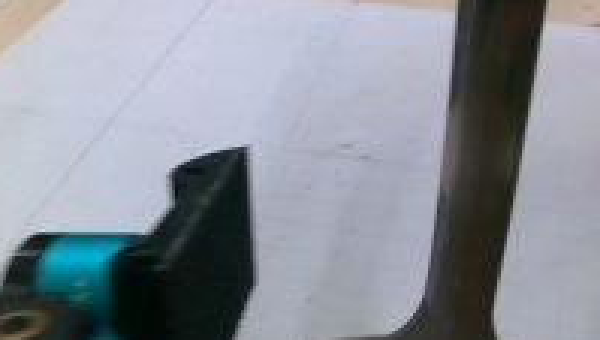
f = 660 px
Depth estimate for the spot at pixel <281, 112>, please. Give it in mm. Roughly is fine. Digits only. 456
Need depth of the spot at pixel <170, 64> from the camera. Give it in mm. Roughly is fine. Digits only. 513
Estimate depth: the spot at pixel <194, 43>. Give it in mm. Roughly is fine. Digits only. 532
